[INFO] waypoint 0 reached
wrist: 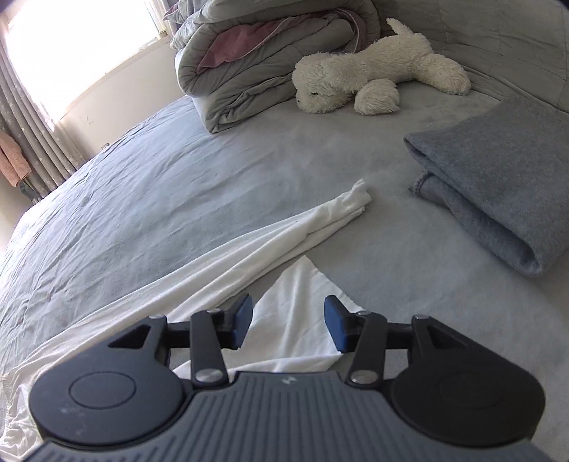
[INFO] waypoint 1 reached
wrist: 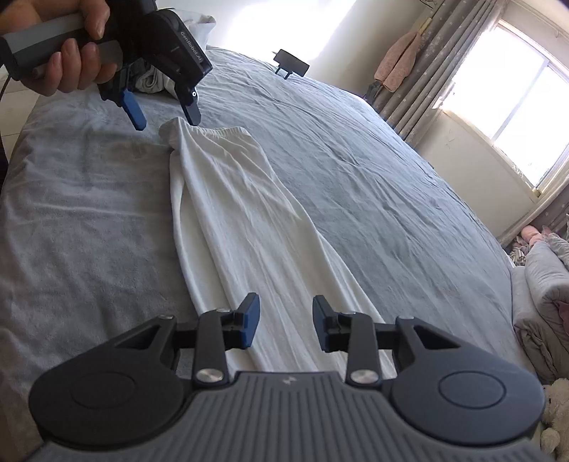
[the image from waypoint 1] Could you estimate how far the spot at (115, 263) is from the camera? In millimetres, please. 170 mm
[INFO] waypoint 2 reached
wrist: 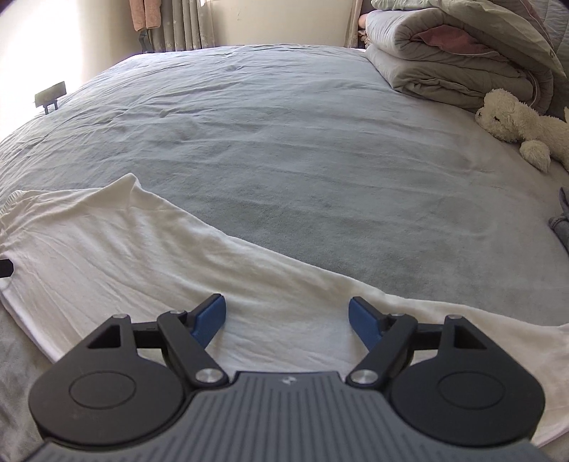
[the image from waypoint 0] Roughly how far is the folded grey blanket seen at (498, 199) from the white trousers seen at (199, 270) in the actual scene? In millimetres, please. 294 mm
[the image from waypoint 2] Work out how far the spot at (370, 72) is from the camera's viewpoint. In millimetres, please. 668 mm
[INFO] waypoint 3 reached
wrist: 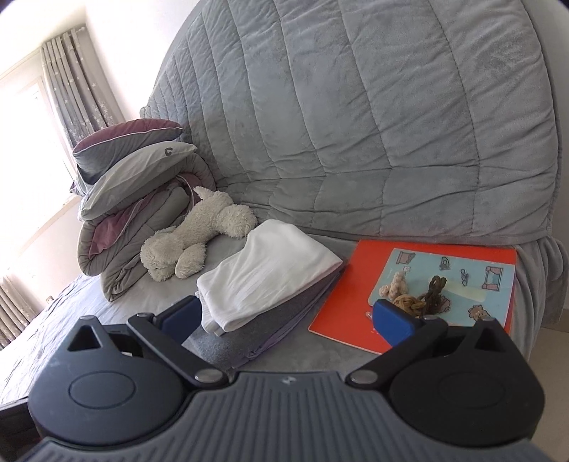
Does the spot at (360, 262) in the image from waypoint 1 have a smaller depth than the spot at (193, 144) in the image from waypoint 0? yes
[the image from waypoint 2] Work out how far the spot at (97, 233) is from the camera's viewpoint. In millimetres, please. 202 mm
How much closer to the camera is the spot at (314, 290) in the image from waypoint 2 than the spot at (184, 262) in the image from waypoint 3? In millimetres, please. 399 mm
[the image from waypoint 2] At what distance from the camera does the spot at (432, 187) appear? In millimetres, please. 265 mm
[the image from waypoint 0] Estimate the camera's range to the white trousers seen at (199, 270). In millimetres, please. 276 mm
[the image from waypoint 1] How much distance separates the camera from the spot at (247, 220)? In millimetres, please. 264 mm
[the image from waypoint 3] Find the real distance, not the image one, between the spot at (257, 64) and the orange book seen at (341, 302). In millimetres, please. 492 mm
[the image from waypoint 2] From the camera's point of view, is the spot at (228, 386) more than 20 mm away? yes
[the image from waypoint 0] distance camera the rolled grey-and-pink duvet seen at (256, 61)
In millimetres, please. 492 mm
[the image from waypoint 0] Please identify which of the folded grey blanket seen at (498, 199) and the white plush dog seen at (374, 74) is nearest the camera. the folded grey blanket
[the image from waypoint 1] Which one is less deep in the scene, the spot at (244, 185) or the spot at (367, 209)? the spot at (244, 185)
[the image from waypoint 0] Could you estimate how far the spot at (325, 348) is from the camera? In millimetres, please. 181 mm
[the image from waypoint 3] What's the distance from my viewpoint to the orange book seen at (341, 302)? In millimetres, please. 320 mm
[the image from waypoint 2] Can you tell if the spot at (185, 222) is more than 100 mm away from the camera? yes
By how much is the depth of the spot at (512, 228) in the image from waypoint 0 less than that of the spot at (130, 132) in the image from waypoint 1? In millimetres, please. 146 mm
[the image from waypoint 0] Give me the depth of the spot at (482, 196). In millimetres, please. 164 mm
